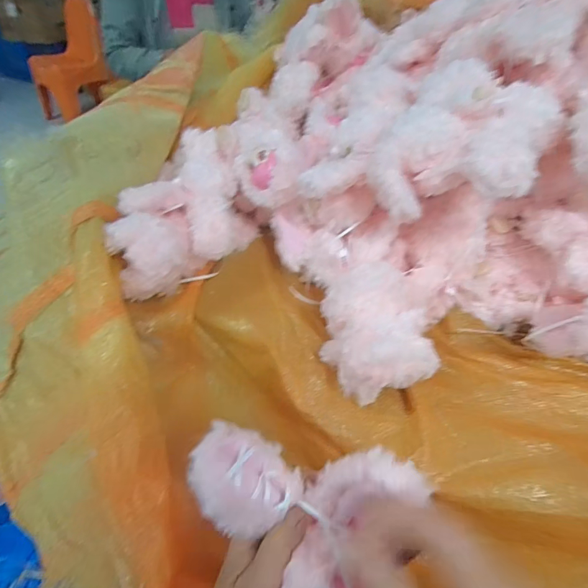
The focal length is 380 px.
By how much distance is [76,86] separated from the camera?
7.383 feet

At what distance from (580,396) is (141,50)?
143.8cm

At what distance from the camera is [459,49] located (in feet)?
1.48

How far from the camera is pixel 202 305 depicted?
1.586 feet

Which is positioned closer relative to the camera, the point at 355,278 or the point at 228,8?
the point at 355,278

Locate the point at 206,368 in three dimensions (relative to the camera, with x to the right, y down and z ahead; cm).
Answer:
(-11.4, 9.7, 49.7)

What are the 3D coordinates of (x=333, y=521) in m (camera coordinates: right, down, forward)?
(0.027, 0.153, 0.257)

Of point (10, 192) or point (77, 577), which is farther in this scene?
point (10, 192)

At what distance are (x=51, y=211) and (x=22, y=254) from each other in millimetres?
60

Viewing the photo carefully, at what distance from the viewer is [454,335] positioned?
0.45 meters

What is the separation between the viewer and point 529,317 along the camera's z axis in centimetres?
42.1

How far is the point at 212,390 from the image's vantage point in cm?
49.6

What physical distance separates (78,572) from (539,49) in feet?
2.28

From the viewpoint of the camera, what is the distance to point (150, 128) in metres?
0.52

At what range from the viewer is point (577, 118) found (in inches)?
14.85

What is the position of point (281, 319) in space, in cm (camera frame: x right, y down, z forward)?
(-1.5, 3.1, 46.7)

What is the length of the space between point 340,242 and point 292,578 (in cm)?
32.4

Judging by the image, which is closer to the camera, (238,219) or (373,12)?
(238,219)

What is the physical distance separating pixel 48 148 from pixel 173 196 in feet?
0.52

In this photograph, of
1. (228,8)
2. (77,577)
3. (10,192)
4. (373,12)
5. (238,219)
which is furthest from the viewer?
(228,8)

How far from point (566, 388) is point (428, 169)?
26.0cm

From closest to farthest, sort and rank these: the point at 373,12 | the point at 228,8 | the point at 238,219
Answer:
the point at 238,219 < the point at 373,12 < the point at 228,8

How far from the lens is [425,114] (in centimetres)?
40.9
